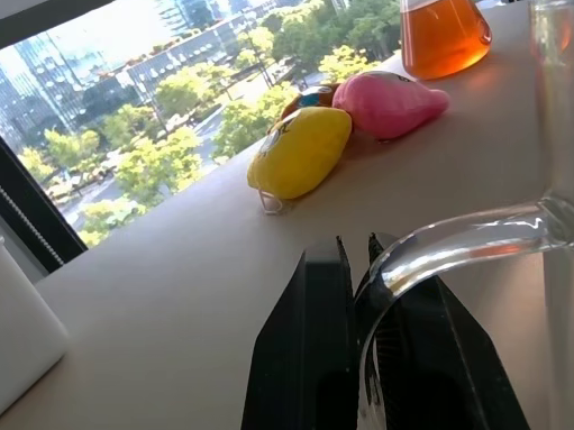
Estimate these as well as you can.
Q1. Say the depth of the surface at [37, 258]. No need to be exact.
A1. 72 centimeters

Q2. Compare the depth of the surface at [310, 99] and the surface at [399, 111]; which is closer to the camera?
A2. the surface at [399, 111]

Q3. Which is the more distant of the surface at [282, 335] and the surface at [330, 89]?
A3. the surface at [330, 89]

